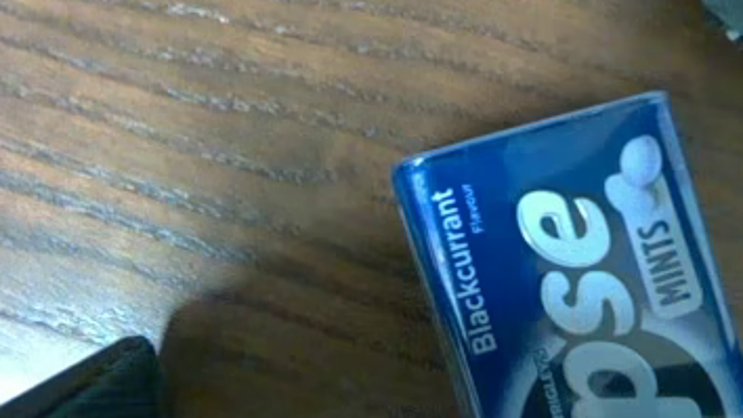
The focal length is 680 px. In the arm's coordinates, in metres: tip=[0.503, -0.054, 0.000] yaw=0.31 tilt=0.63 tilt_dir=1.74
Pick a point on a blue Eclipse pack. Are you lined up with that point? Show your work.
Blue Eclipse pack: at (546, 206)
Going straight down, the gripper lands at: (462, 392)
Gap right in the image ~ 0.009 m
Gap up in the image ~ 0.024 m
Image right, in the arm's axes = (cos(yaw), sin(yaw)) = (cos(0.31), sin(0.31)) = (0.952, 0.305)
Image up, in the arm's axes = (-sin(yaw), cos(yaw)) = (-0.305, 0.952)
Move = gap right * image right + gap up * image up = 0.009 * (0.952, 0.305) + 0.024 * (-0.305, 0.952) = (0.001, 0.026) m
New position = tip + move = (0.503, -0.054) + (0.001, 0.026) = (0.504, -0.028) m
Distance to move = sqrt(0.001**2 + 0.026**2) = 0.026 m
Lined up (within 0.02 m)? 0.026 >= 0.02, so no
